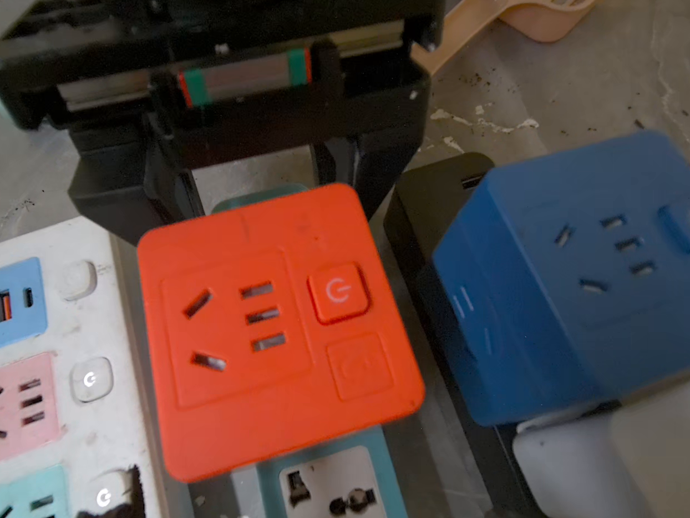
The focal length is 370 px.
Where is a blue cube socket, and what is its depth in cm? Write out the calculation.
Location: (605, 280)
Opposite edges: (551, 155), (643, 386)
Apparent span = √((643 - 551)² + (386 - 155)²) = 249 px
Actual span ≈ 5.7 cm
Distance = focal length × actual span / apparent span = 370 × 5.7 / 249 = 8.5 cm
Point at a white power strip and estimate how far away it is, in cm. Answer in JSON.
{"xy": [99, 438], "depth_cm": 14.1}
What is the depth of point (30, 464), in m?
0.139
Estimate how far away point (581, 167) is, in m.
0.099
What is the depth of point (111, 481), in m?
0.135
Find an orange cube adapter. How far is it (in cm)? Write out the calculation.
Location: (280, 350)
Opposite edges: (151, 362), (390, 288)
Apparent span = √((390 - 151)² + (362 - 288)²) = 250 px
Actual span ≈ 5.9 cm
Distance = focal length × actual span / apparent span = 370 × 5.9 / 250 = 8.7 cm
